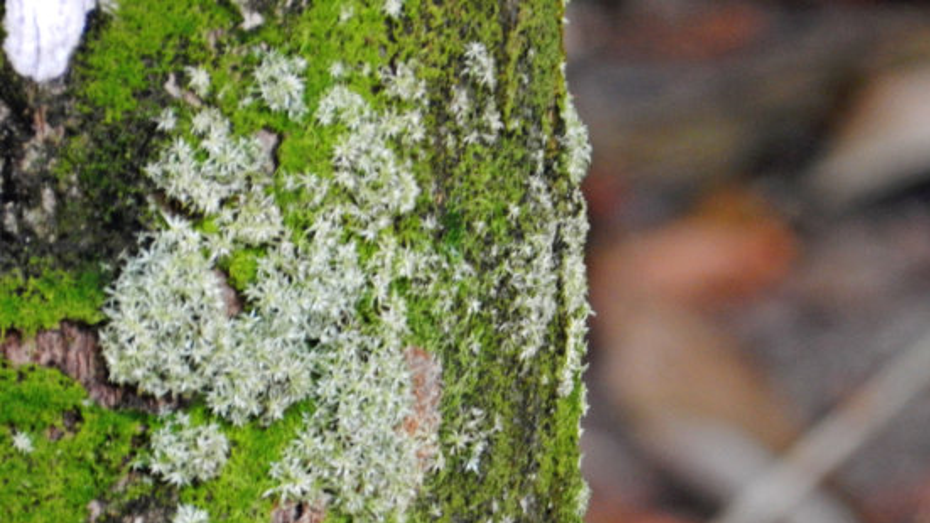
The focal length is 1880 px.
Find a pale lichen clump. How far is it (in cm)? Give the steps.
Position in the image: (287, 292)
Edge pixels: (260, 49), (311, 501)
Size in pixels = √((311 - 260)² + (501 - 49)²) = 455 px
Physical size ≈ 8.5 cm
Depth = focal length · physical size / size in pixels = 1880 · 8.5 / 455 = 35.1 cm
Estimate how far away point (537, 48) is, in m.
0.39
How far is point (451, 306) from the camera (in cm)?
37.0
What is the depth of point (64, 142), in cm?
33.2
